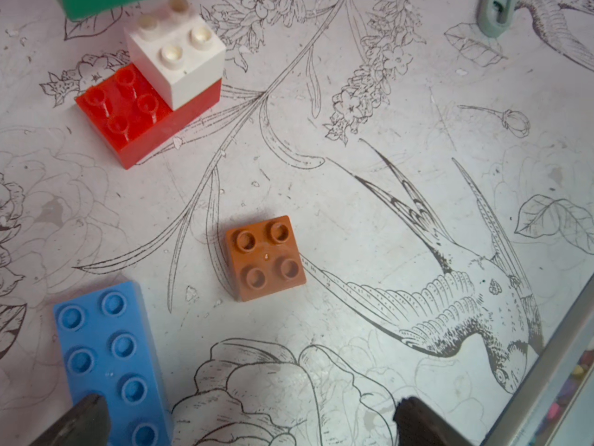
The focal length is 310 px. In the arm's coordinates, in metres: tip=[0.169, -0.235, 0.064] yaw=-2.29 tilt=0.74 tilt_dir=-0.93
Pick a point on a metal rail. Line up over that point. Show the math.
Metal rail: pixel (590, 323)
Where the gripper would land: (232, 379)
Error right in the image ≈ 0.224 m
Error up in the image ≈ 0.023 m
Image right, in the arm's axes = (cos(yaw), sin(yaw)) = (cos(-2.29), sin(-2.29)) = (-0.659, -0.752)
Image up, in the arm's axes = (-sin(yaw), cos(yaw)) = (0.752, -0.659)
Move = error right · image right + error up · image up = 0.224 · (-0.659, -0.752) + 0.023 · (0.752, -0.659) = (-0.130, -0.184) m
Target = tip + move = (0.169, -0.235) + (-0.130, -0.184) = (0.039, -0.419) m
Length of the move = √((-0.130)² + (-0.184)²) = 0.225 m
Lined up before the move (within 0.02 m)? 0.225 ≥ 0.02, so no
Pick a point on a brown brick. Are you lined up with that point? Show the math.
Brown brick: pixel (265, 257)
Where the gripper would land: (232, 379)
Error right in the image ≈ 0.013 m
Error up in the image ≈ 0.052 m
Image right, in the arm's axes = (cos(yaw), sin(yaw)) = (cos(-2.29), sin(-2.29)) = (-0.659, -0.752)
Image up, in the arm's axes = (-sin(yaw), cos(yaw)) = (0.752, -0.659)
Move = error right · image right + error up · image up = 0.013 · (-0.659, -0.752) + 0.052 · (0.752, -0.659) = (0.031, -0.044) m
Target = tip + move = (0.169, -0.235) + (0.031, -0.044) = (0.200, -0.279) m
Length of the move = √(0.031² + (-0.044)²) = 0.054 m
Lined up (within 0.02 m)? 0.054 ≥ 0.02, so no
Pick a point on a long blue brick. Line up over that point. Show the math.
Long blue brick: pixel (109, 364)
Where the gripper would land: (232, 379)
Error right in the image ≈ -0.052 m
Error up in the image ≈ 0.010 m
Image right, in the arm's axes = (cos(yaw), sin(yaw)) = (cos(-2.29), sin(-2.29)) = (-0.659, -0.752)
Image up, in the arm's axes = (-sin(yaw), cos(yaw)) = (0.752, -0.659)
Move = error right · image right + error up · image up = -0.052 · (-0.659, -0.752) + 0.010 · (0.752, -0.659) = (0.042, 0.033) m
Target = tip + move = (0.169, -0.235) + (0.042, 0.033) = (0.211, -0.202) m
Length of the move = √(0.042² + 0.033²) = 0.053 m
Lined up before the move (within 0.02 m)? 0.053 ≥ 0.02, so no
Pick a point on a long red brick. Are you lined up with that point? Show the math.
Long red brick: pixel (132, 113)
Where the gripper would land: (232, 379)
Error right in the image ≈ -0.052 m
Error up in the image ≈ 0.115 m
Image right, in the arm's axes = (cos(yaw), sin(yaw)) = (cos(-2.29), sin(-2.29)) = (-0.659, -0.752)
Image up, in the arm's axes = (-sin(yaw), cos(yaw)) = (0.752, -0.659)
Move = error right · image right + error up · image up = -0.052 · (-0.659, -0.752) + 0.115 · (0.752, -0.659) = (0.121, -0.037) m
Target = tip + move = (0.169, -0.235) + (0.121, -0.037) = (0.290, -0.272) m
Length of the move = √(0.121² + (-0.037)²) = 0.127 m
Lined up (within 0.02 m)? 0.127 ≥ 0.02, so no
